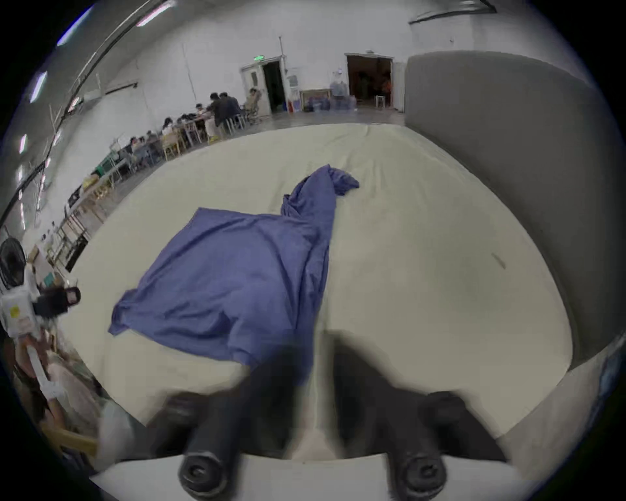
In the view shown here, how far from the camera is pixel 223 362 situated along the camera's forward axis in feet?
0.667

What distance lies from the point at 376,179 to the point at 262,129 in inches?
173.68

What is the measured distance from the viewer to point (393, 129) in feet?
2.829

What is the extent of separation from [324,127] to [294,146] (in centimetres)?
38.8

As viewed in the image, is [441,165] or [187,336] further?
[441,165]

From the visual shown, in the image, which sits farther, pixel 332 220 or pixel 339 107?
pixel 339 107

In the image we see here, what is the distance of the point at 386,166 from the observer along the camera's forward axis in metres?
0.524

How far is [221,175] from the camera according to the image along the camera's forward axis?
61.9cm

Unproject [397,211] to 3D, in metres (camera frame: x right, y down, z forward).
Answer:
(0.187, -0.086, 0.374)

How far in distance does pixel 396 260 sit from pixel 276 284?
19.8 cm

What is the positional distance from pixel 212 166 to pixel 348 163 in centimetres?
61.9

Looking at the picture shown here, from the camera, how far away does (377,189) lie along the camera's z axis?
43.9 cm

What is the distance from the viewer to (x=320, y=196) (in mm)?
391

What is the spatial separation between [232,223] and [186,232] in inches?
5.47

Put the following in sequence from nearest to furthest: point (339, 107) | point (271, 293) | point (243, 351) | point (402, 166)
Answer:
point (243, 351)
point (271, 293)
point (402, 166)
point (339, 107)

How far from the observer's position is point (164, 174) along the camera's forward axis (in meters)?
0.888

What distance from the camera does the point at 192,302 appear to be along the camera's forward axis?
0.264m

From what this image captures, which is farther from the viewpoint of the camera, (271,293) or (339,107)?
(339,107)

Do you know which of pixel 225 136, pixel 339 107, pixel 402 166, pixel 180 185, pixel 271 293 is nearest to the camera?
pixel 271 293

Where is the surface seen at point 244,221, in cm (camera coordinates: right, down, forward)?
(-14.7, -6.2, 37.6)

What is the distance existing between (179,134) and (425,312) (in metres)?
6.125

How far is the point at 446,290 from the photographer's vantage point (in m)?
0.239

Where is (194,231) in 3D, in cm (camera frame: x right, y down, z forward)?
(-28.3, -4.7, 38.6)
